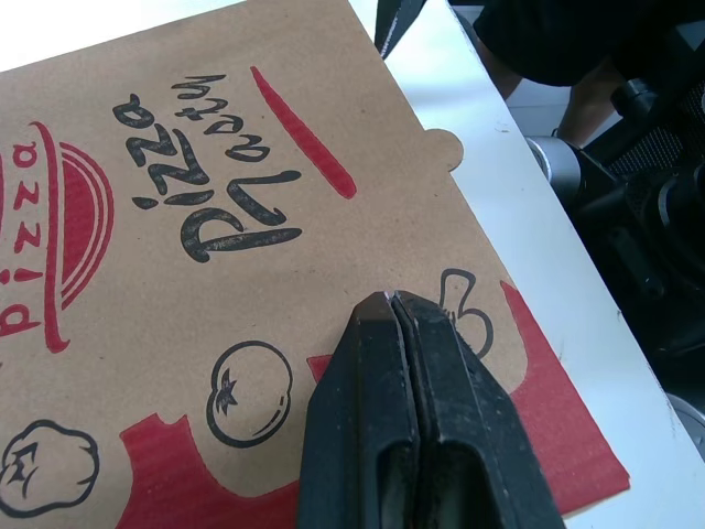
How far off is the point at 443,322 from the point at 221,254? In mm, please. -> 67
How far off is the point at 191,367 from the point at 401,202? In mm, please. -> 68
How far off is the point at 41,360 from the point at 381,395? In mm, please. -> 88
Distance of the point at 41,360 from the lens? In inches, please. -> 4.0
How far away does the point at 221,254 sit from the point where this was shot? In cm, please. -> 11.7
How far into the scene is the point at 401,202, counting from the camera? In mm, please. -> 120
